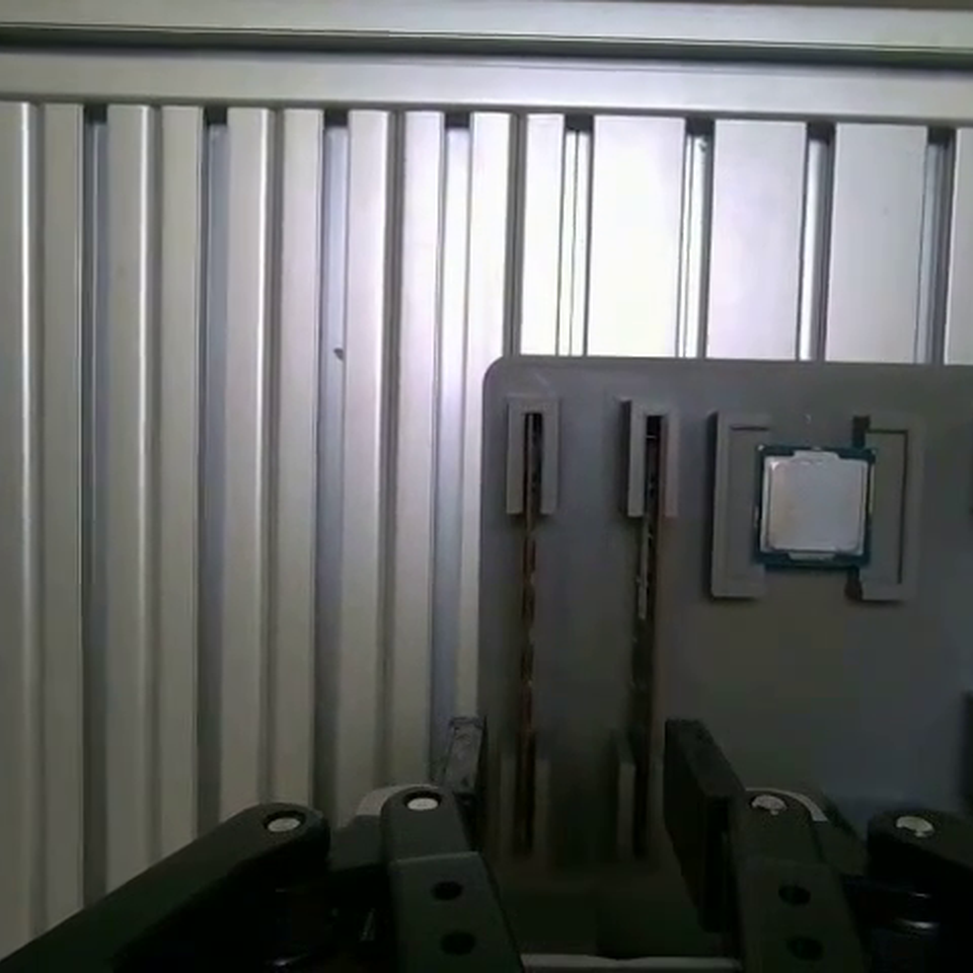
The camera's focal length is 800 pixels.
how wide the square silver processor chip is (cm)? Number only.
3.3
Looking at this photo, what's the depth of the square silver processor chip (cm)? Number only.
24.6
